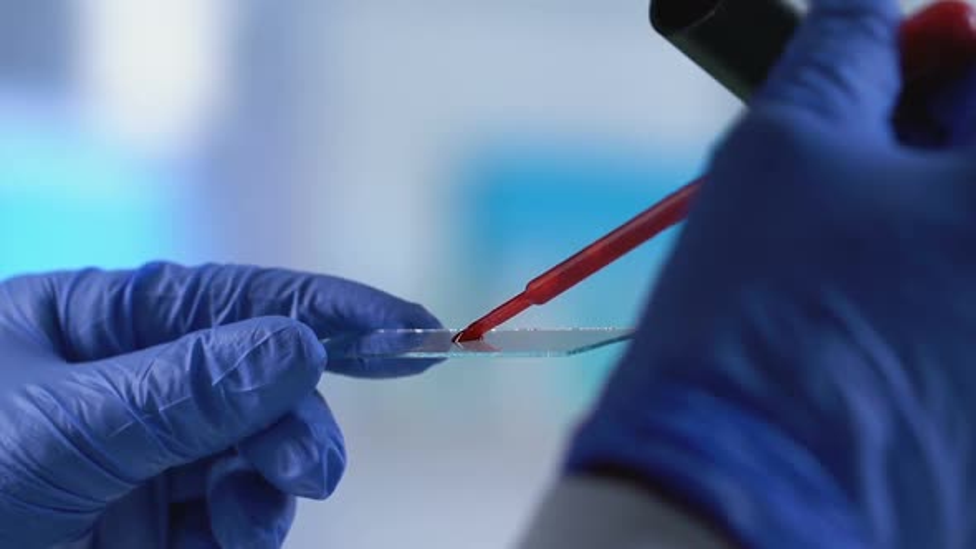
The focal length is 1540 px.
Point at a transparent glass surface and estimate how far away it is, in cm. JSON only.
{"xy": [472, 348], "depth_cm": 31.6}
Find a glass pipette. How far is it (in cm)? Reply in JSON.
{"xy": [589, 262], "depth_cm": 30.3}
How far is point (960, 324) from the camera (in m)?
0.22
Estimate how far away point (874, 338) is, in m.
0.22
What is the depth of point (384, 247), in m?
0.45
